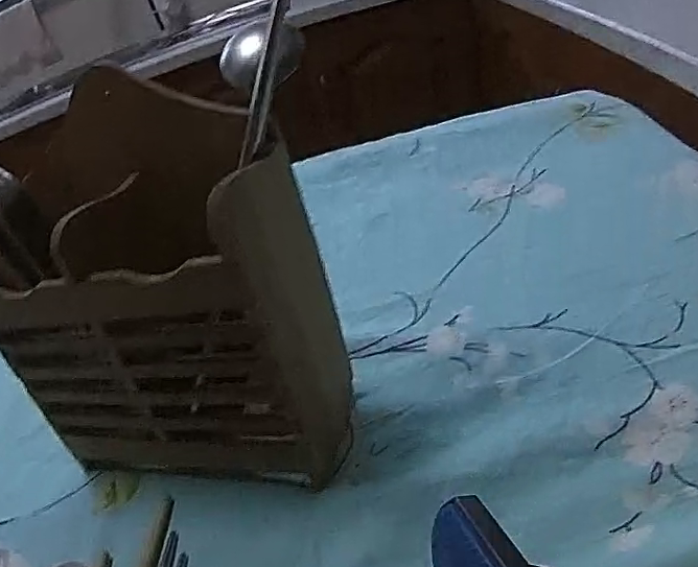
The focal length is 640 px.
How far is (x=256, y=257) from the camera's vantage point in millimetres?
221

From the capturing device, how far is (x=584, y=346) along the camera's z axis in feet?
0.980

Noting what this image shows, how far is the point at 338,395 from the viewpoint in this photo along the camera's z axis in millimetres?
285

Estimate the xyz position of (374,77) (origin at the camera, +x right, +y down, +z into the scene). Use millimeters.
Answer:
(62, -404, 1234)

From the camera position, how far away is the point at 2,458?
1.092 ft

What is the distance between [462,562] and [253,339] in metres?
0.140

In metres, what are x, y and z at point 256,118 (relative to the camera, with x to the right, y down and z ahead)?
(-0.033, -0.062, 0.235)

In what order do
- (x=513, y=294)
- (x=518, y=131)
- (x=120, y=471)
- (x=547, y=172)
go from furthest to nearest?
1. (x=518, y=131)
2. (x=547, y=172)
3. (x=513, y=294)
4. (x=120, y=471)

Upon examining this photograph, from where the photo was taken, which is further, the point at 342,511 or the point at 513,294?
the point at 513,294

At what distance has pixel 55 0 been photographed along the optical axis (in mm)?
1582

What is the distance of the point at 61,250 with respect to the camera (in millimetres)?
225

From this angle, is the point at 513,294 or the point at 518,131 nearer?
the point at 513,294

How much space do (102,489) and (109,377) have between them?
75 millimetres

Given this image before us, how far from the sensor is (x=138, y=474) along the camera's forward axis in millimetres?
299

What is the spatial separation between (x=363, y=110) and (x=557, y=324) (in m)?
1.020

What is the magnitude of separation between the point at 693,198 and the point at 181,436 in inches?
13.62

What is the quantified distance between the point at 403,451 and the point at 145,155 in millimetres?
171

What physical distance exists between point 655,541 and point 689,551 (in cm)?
1.4

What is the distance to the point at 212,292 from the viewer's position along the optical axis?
0.220 m

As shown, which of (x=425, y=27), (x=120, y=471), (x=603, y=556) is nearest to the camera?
(x=603, y=556)

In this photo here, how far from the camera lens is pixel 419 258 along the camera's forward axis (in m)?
0.405

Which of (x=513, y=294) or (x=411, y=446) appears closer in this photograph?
(x=411, y=446)

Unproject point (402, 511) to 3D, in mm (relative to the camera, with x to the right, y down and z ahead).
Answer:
(24, 90, 248)
